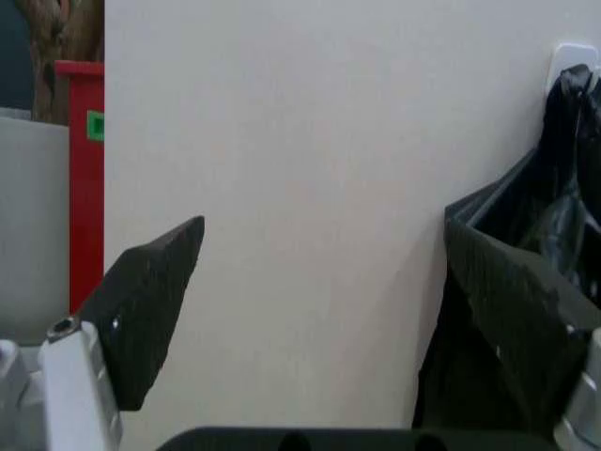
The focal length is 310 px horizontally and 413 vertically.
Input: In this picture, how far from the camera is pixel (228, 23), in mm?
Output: about 397 mm
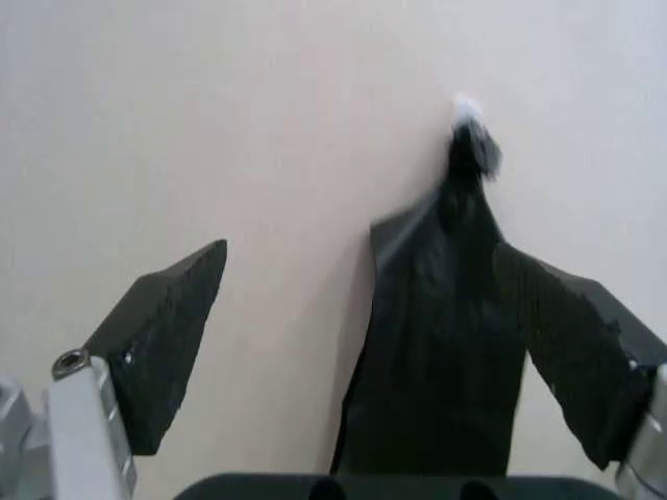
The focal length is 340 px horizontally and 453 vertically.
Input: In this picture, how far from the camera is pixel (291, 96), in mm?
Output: about 400 mm
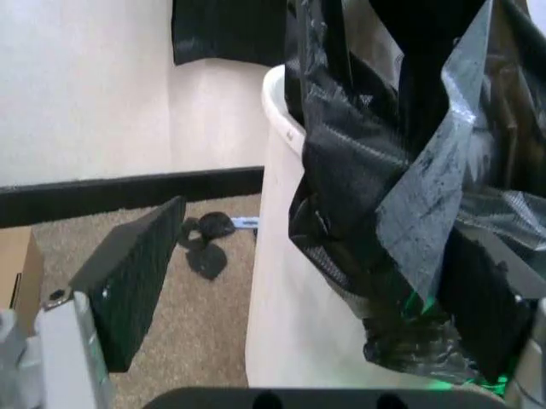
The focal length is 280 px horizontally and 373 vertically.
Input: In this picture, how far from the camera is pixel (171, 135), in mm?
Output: about 477 mm
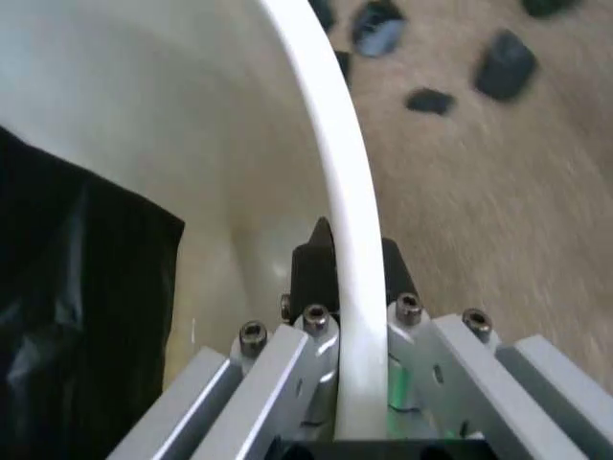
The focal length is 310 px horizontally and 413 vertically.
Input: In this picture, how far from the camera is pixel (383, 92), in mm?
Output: about 373 mm
